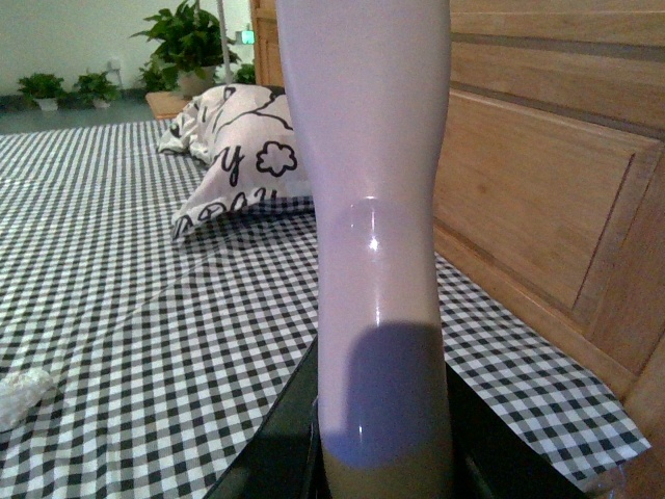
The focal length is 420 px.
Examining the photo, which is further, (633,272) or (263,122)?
(263,122)

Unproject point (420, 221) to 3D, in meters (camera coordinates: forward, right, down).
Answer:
(0.080, 0.017, -0.006)

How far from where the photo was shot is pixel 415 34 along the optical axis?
9.0cm

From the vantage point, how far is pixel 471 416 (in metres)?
0.077

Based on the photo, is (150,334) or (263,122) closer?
(150,334)

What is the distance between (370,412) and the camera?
0.066 metres

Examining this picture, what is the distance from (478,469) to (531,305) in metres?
0.519

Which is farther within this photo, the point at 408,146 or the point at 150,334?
the point at 150,334

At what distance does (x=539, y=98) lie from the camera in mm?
480

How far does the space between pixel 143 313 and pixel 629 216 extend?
1.878 ft

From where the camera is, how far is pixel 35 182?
0.946 m

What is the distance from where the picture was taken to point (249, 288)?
597 mm

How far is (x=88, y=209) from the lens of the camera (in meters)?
0.830

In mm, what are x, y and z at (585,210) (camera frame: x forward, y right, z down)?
(446, 275, -47)

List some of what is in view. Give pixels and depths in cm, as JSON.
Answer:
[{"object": "glossy pale handle", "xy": [368, 209], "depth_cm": 7.9}, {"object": "wooden headboard", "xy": [541, 187], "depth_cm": 49.3}]

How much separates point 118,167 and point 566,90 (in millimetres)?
987

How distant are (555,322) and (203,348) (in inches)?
16.81

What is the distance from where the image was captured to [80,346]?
49.3cm
